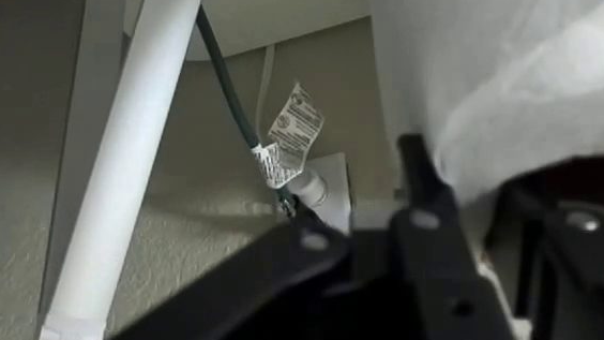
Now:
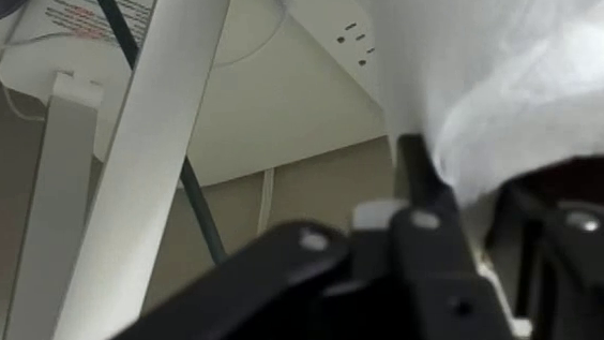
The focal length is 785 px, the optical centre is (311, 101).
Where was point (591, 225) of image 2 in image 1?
on the gripper
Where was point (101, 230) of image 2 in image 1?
[142, 42]
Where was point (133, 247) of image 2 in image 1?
[166, 56]
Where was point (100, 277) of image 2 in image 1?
[142, 75]
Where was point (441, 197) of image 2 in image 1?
on the gripper
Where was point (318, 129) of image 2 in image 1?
[312, 7]
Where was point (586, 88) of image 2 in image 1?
moved
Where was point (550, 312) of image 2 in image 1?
on the gripper
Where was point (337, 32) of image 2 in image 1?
out of view
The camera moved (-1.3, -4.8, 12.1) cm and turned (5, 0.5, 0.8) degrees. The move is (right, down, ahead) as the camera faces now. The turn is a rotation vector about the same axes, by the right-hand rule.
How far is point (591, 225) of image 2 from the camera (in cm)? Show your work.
In image 1: it moves with the camera, so can't triangulate
Depth ≈ 12.6 cm
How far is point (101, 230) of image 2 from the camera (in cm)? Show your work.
In image 1: (142, 42)
Lens distortion: small
With the camera's turn undone = (142, 42) rotated by (-5, -0.5, -0.8) degrees = (135, 113)
Shift in y = 113 - 230 = -117 px
Pixels from centre = 113 - 101 = 12 px
Depth = (focal length · move down - pixels from centre · move ahead) / shift = (785 · (-4.8) - 12 · 12.1) / (-117) = (-3768 - 145.2) / (-117) = -3913.2 / (-117) = 33.4 cm
